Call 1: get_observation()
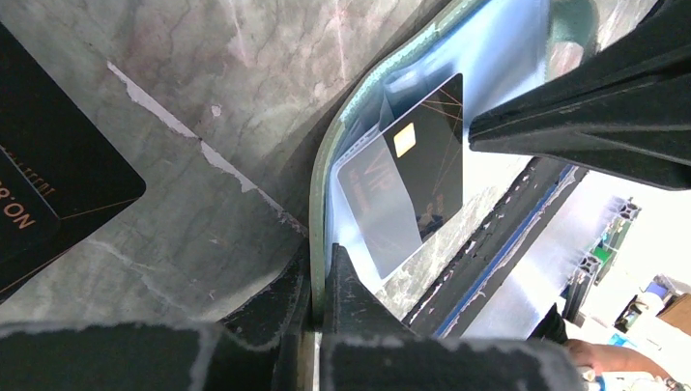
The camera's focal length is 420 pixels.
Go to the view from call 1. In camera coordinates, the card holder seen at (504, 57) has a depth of 16 centimeters.
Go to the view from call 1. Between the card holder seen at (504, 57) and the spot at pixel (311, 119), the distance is 8 centimeters.
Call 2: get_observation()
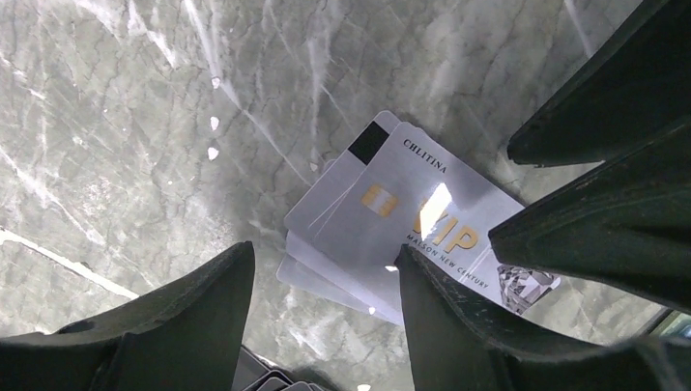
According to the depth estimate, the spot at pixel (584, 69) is 12 centimeters from the camera.
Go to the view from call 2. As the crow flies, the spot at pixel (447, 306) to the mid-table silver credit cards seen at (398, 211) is 6 centimeters.
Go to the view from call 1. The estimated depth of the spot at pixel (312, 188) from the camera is 13 centimeters.
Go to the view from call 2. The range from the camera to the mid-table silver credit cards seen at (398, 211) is 15 centimeters.
